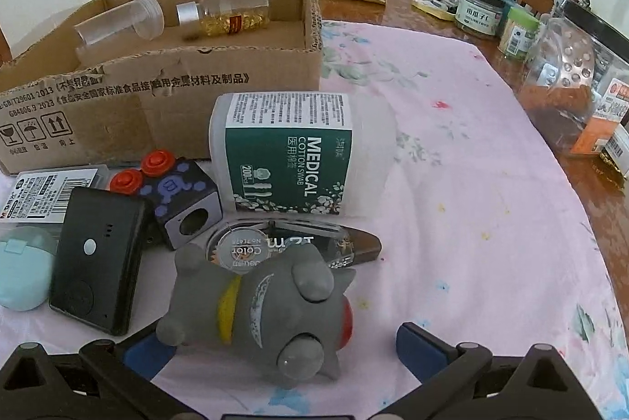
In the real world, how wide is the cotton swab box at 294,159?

8.1 centimeters.

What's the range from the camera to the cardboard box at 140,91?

15.6 centimeters.

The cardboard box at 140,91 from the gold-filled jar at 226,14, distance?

18.3 centimeters.

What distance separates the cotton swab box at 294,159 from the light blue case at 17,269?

15.8 centimeters.

